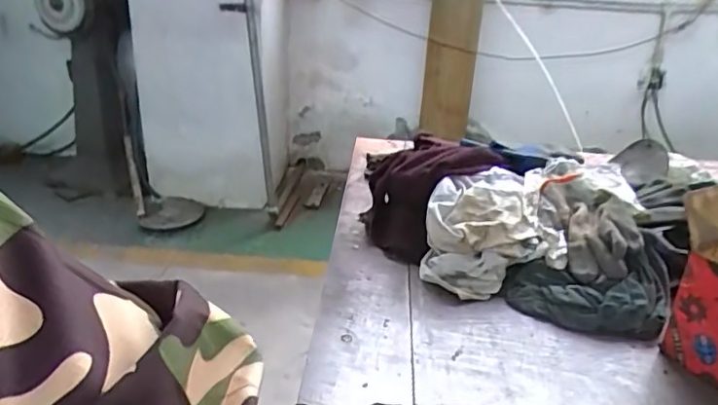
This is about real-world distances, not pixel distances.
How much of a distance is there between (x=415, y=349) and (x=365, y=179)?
42.5 cm

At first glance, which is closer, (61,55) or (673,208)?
(673,208)

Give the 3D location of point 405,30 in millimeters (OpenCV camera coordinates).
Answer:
(155, -575, 1865)

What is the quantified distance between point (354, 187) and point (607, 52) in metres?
1.96

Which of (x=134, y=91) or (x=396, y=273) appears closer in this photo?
(x=396, y=273)

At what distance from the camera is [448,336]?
0.59 metres

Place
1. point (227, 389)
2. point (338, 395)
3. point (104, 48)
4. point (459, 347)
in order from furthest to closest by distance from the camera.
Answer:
1. point (104, 48)
2. point (459, 347)
3. point (338, 395)
4. point (227, 389)

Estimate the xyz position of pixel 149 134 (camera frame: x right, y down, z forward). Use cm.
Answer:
(-76.8, -24.8, 204.1)

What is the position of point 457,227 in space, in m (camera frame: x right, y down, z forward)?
(0.120, 0.030, 0.676)

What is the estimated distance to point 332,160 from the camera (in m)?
2.38

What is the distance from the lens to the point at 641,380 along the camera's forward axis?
21.82 inches

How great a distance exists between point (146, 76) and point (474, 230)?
164.0cm

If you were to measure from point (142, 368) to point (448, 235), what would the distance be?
498 mm

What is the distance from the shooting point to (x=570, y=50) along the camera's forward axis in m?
2.37

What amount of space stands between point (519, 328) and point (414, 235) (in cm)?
19.2

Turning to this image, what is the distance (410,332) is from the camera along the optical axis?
0.59 metres

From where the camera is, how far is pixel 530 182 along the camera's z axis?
0.80 metres

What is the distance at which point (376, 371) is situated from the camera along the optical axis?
540mm

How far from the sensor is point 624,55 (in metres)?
2.53

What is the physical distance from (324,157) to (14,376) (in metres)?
2.21

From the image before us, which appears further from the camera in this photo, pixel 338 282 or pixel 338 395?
pixel 338 282

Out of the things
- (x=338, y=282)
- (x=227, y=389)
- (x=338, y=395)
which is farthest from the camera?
(x=338, y=282)

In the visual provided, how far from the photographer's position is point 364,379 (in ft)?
1.72
